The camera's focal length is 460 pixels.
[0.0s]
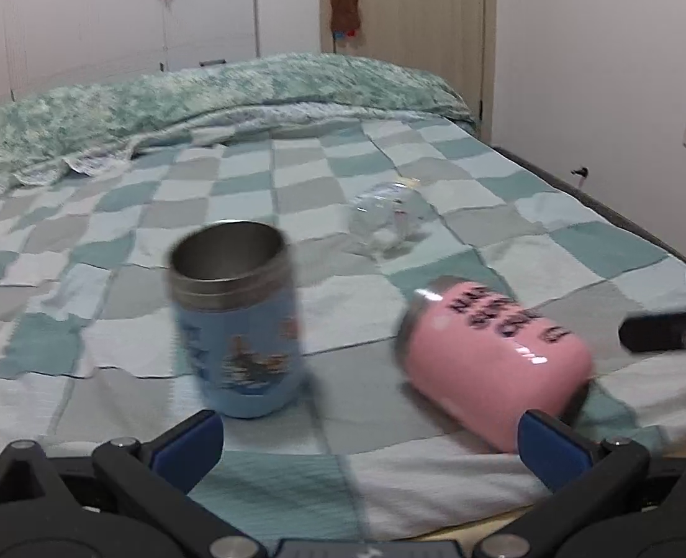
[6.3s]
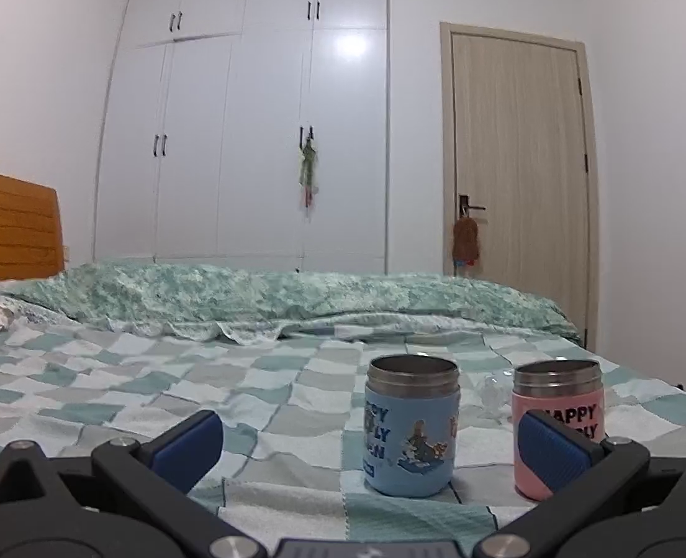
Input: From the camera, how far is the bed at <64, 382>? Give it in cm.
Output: 66.5 centimeters
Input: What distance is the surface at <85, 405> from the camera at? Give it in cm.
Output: 53.8 centimeters
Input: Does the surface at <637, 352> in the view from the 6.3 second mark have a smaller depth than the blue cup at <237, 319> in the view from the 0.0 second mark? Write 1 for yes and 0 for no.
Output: 0
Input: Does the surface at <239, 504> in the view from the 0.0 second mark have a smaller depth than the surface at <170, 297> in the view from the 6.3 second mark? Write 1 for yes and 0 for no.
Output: 1
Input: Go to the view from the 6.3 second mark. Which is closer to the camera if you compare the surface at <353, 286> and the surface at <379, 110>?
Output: the surface at <353, 286>
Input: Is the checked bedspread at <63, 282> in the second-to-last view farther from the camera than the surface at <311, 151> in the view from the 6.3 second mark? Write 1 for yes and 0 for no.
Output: 0
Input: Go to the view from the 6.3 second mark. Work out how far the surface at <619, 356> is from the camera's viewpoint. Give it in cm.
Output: 214.1 centimeters
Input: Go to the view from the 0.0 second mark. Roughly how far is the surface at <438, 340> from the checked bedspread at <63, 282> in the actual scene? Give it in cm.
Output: 43.0 centimeters
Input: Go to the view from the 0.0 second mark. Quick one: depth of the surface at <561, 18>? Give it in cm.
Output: 164.4 centimeters
